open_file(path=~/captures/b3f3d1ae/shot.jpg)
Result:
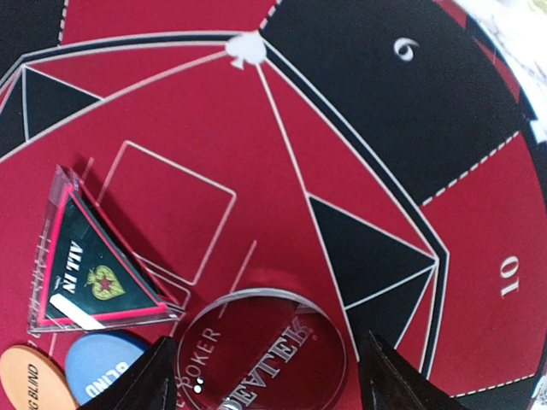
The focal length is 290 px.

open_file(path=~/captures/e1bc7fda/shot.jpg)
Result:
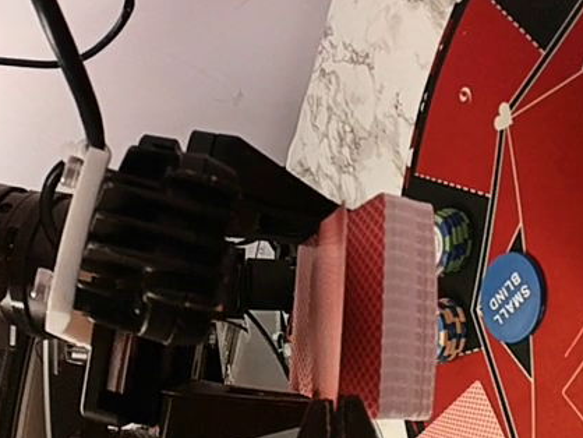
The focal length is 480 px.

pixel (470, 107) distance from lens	28 cm
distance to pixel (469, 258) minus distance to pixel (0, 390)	-373 cm
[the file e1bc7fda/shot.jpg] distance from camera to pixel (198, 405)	14 cm
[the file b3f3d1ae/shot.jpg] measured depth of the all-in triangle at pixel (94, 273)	9 cm
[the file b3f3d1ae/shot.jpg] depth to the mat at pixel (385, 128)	10 cm
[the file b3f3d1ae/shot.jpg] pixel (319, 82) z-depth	10 cm
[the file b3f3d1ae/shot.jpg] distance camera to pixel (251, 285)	10 cm
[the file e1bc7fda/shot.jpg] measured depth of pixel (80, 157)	10 cm
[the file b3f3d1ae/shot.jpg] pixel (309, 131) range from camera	10 cm
